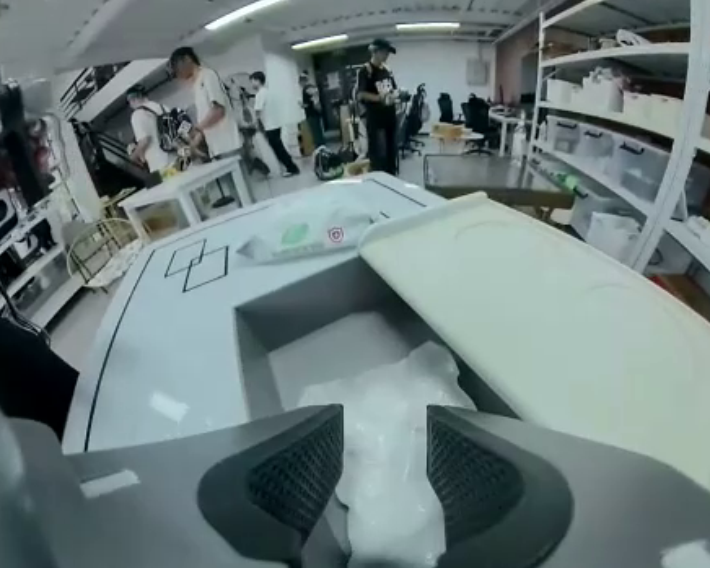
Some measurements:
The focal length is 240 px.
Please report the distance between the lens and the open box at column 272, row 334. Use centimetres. 19.6 centimetres
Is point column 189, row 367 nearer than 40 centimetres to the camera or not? yes
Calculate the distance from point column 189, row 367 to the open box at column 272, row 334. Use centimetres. 10.0 centimetres
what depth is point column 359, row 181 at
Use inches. 22.1 inches
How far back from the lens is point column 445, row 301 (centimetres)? 12.7 centimetres
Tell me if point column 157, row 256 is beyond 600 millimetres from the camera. no
